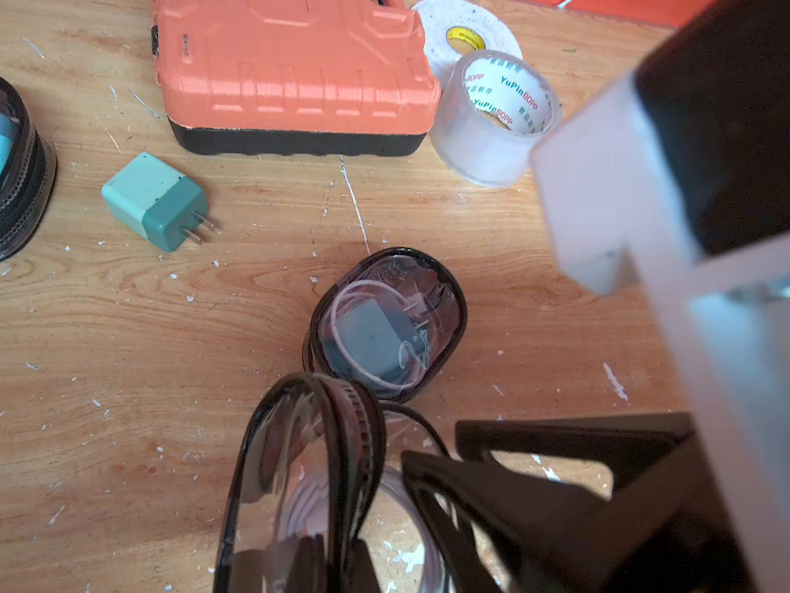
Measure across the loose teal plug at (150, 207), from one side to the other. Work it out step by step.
Real size ≈ 4.4 cm
Opposite edges: (134, 231), (177, 170)
Size in the image = √((177 − 134)² + (231 − 170)²) = 75 px
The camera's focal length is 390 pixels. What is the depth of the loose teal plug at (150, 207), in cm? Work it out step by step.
Distance = focal length × real size / size in the image = 390 × 4.4 / 75 = 22.9 cm
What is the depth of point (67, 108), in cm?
27.4
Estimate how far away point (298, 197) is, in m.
0.287
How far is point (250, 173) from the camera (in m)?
0.286
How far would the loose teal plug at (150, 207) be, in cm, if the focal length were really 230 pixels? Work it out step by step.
Distance = focal length × real size / size in the image = 230 × 4.4 / 75 = 13.5 cm
